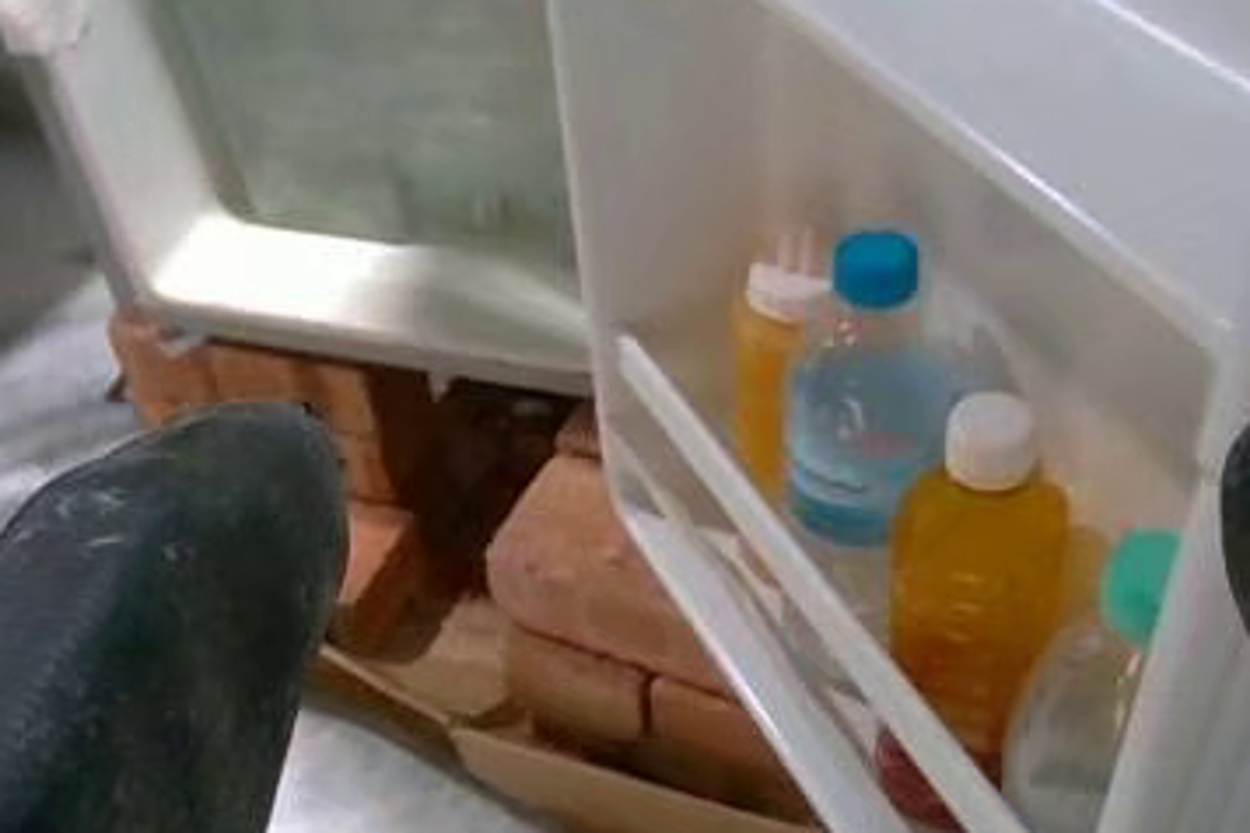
Prompt: Say someone nudges the bottle located at column 870, row 393 straight toward the middle of the picture. Would it slide left or right?
Response: left

Prompt: Is more or less of the white lid found on the photo's right half than on its left half?
Response: more

